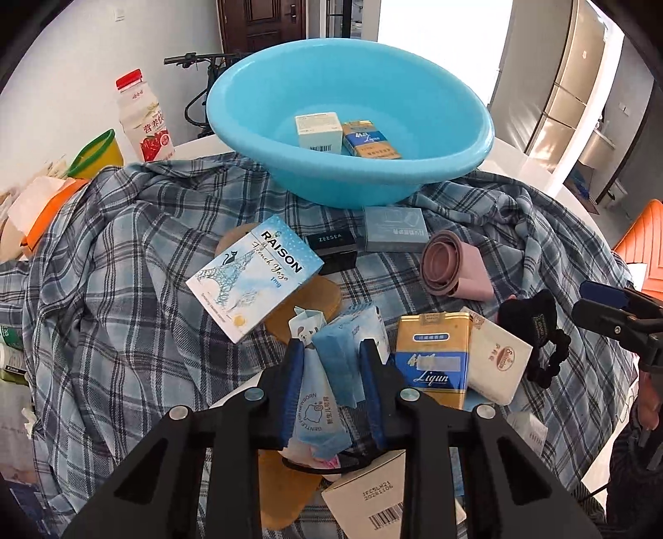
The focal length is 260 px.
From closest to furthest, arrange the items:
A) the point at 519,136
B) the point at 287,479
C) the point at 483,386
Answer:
the point at 287,479
the point at 483,386
the point at 519,136

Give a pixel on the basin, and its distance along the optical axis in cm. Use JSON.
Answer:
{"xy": [456, 137], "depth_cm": 23.7}

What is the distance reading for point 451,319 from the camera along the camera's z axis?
0.146m

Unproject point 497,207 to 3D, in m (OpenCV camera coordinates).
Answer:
(0.193, -0.085, 0.243)

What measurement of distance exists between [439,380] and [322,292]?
111mm

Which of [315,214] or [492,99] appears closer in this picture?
[315,214]

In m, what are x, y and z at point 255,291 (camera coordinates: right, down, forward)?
(-0.052, 0.008, 0.169)

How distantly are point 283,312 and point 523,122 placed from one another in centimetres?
192.6

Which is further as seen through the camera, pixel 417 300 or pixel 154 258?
pixel 417 300

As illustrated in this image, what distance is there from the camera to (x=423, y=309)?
217 mm

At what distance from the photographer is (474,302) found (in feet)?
0.719

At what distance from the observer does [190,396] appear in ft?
0.500

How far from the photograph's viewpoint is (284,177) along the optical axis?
0.228 meters

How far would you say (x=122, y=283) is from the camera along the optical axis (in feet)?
0.574

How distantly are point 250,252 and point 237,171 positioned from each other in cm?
18.2

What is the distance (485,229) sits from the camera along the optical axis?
266 millimetres

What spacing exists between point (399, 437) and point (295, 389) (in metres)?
0.043

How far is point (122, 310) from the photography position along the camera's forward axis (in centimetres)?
16.7
